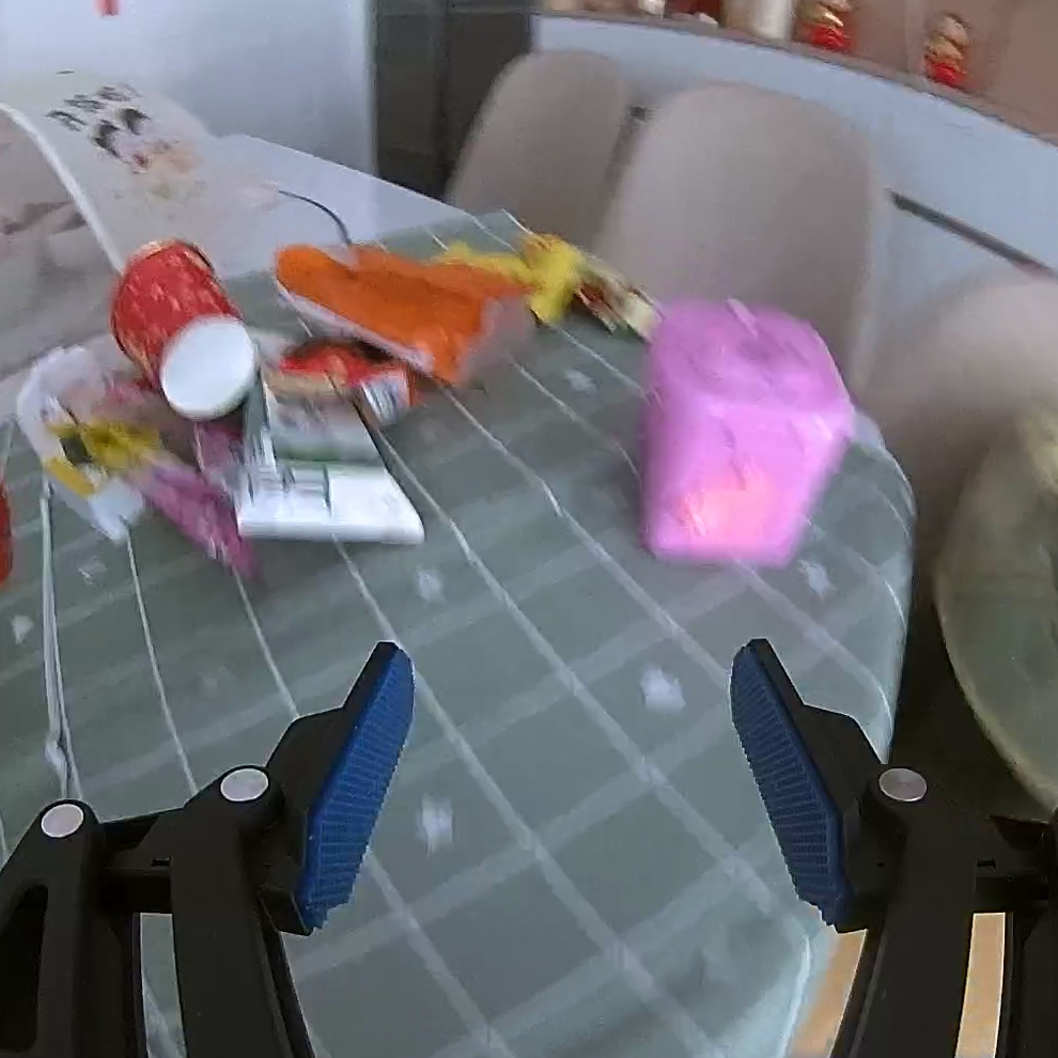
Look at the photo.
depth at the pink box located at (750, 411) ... 23.6 centimeters
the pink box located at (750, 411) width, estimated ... 8.2 centimeters
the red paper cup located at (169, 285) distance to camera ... 26.4 centimeters
